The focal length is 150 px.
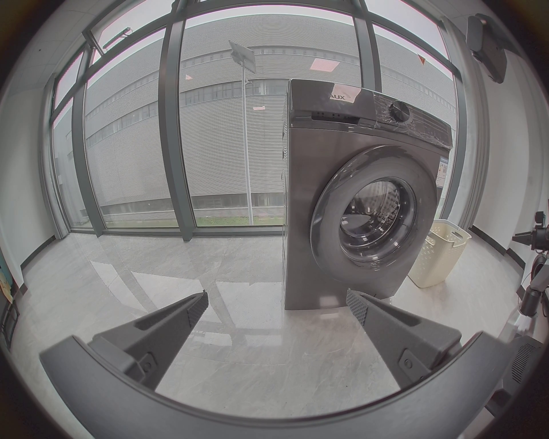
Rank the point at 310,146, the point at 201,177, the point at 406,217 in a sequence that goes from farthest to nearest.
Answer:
the point at 201,177, the point at 406,217, the point at 310,146

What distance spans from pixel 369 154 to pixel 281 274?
73.6cm

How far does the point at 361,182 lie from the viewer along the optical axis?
35.7cm

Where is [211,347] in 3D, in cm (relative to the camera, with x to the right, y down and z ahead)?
(-25.0, 51.5, 44.8)

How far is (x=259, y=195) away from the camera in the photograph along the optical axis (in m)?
1.166

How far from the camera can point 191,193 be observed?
114.4 cm

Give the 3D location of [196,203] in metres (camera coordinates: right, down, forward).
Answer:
(-0.661, -0.139, 1.183)

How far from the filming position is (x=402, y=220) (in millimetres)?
438

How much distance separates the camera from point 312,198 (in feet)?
1.249

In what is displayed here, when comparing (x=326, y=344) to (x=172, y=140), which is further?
(x=172, y=140)

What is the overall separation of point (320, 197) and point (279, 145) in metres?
0.814

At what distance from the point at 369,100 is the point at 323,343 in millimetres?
815

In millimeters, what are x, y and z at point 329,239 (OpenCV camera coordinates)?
(152, 54, 390)

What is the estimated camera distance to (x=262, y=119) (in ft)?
3.005

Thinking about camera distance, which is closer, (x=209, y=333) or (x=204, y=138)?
(x=209, y=333)

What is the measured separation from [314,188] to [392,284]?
0.616 m

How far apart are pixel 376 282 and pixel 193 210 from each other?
4.517 ft

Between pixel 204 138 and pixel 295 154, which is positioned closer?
pixel 295 154

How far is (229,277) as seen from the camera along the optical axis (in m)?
0.817

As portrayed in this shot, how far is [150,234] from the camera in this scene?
1.207m

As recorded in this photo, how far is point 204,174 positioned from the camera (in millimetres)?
1081

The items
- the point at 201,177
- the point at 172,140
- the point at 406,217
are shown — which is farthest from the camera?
the point at 201,177

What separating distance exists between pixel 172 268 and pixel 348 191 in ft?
3.558
